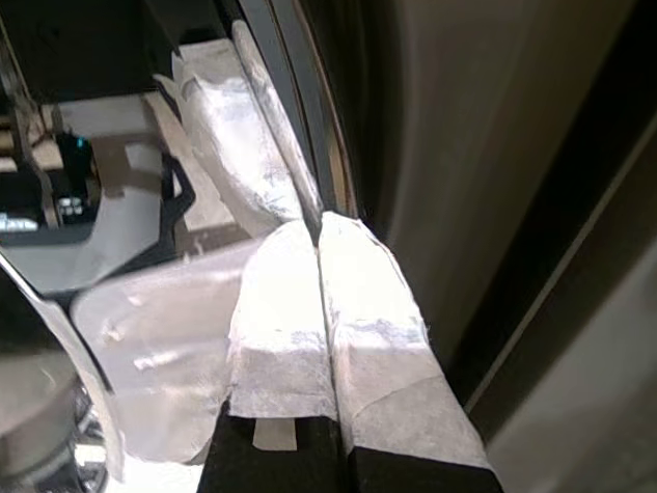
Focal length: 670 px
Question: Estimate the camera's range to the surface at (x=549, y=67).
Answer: 20.2 centimeters.

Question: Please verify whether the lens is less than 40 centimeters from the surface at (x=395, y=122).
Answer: Yes.

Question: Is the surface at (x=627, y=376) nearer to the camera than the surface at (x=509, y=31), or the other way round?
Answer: The surface at (x=509, y=31).

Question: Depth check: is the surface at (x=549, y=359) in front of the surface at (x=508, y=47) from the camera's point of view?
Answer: No.

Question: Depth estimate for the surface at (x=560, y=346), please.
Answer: 27.7 centimeters.

